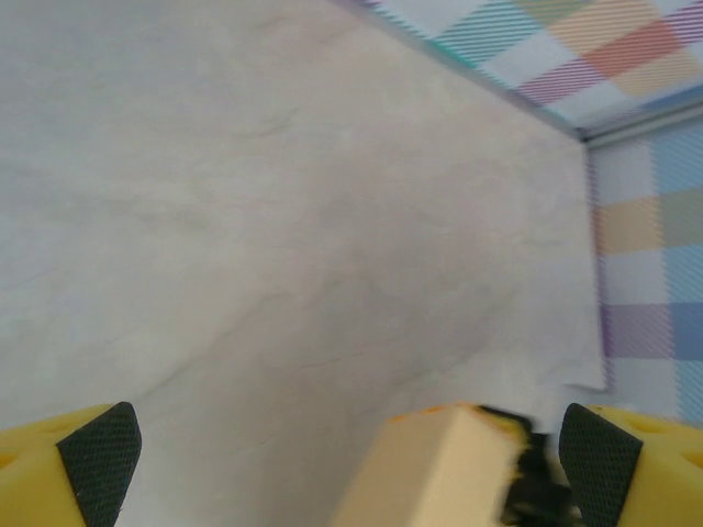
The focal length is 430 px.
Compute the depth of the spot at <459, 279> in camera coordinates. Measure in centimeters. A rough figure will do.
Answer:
approximately 46cm
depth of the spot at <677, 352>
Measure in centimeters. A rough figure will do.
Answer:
approximately 66cm
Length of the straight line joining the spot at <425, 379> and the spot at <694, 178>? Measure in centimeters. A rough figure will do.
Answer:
approximately 58cm
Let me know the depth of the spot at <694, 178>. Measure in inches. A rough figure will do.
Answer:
approximately 26in
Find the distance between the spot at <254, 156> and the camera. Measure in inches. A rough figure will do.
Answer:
approximately 13in
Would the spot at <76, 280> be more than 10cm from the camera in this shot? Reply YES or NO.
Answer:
YES
